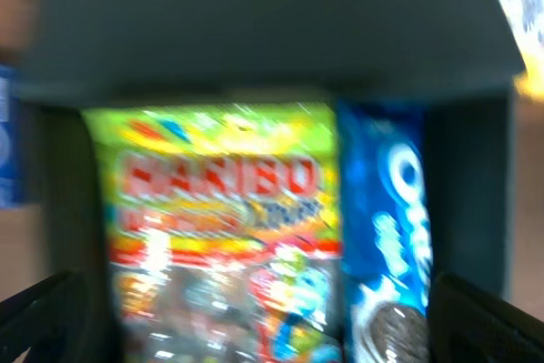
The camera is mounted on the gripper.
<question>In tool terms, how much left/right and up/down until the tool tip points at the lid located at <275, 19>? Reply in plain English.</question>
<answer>Jog 9 mm right and 61 mm up.</answer>
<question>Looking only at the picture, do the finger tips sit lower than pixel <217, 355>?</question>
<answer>No.</answer>
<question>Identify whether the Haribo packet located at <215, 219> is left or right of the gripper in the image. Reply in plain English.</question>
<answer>Pretty sure it's left.</answer>
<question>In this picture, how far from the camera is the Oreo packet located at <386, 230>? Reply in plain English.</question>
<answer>182 mm, roughly.</answer>
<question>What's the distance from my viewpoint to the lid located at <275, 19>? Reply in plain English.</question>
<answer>143 mm or so.</answer>
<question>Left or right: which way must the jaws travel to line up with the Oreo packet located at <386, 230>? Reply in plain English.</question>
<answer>Right, judging by the image.</answer>
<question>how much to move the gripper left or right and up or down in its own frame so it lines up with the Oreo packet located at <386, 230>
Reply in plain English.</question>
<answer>Shift 67 mm right and 38 mm down.</answer>
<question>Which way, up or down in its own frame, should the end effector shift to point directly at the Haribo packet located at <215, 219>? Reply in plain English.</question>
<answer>Go down.</answer>
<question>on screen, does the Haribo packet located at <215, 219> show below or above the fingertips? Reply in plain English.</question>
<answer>In the picture, the Haribo packet located at <215, 219> is above the fingertips.</answer>
